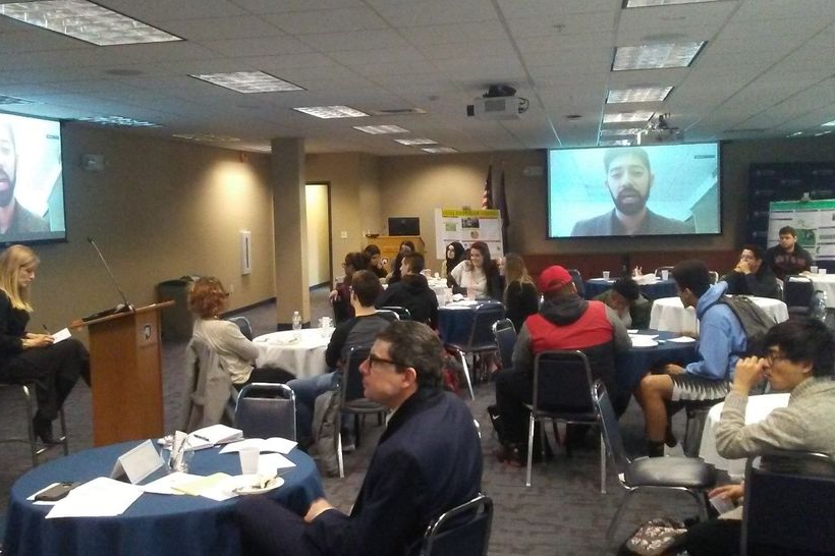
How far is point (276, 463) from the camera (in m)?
2.920
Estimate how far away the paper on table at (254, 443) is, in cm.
317.2
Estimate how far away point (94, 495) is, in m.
2.572
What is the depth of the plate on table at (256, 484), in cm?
269.1
